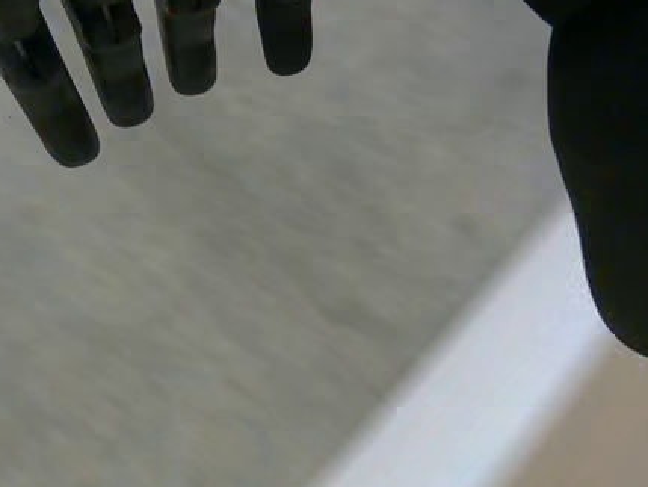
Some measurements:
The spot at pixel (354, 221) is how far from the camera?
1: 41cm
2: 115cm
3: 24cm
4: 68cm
4
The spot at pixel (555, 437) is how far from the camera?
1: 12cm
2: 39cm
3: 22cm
2
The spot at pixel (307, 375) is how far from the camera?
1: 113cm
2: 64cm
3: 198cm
2
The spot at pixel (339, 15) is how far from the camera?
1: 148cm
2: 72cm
2
